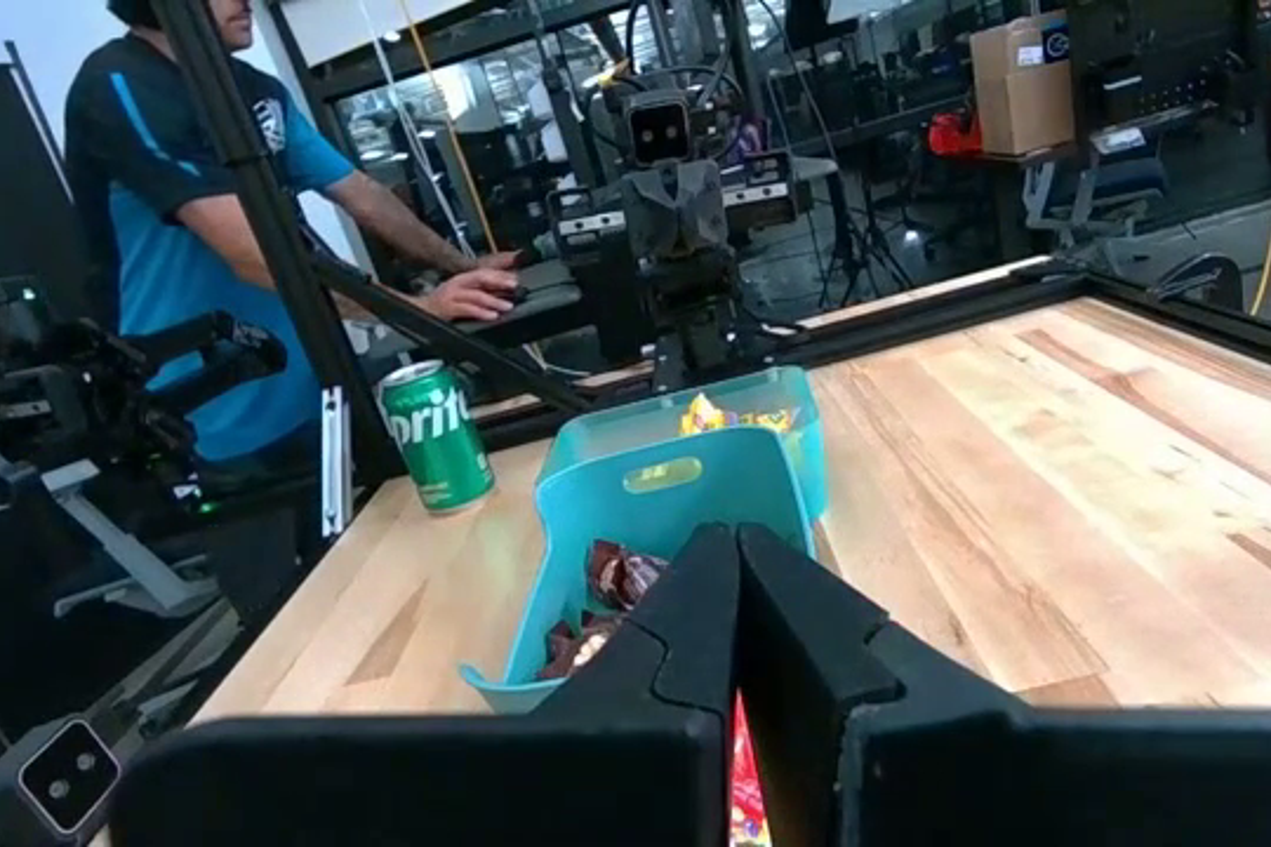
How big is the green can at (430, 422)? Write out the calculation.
Real span ≈ 12.6 cm
Edges: (408, 365), (464, 505)
Span in the image = sqrt((464 - 408)^2 + (505 - 365)^2) = 151 px
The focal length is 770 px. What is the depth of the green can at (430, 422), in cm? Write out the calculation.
Distance = focal length * real span / span in the image = 770 * 12.6 / 151 = 64.3 cm
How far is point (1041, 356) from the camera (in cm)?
62.5
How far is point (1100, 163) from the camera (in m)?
2.333
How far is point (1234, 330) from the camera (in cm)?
54.8
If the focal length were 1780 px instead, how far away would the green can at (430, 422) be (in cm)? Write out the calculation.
Distance = focal length * real span / span in the image = 1780 * 12.6 / 151 = 148.5 cm
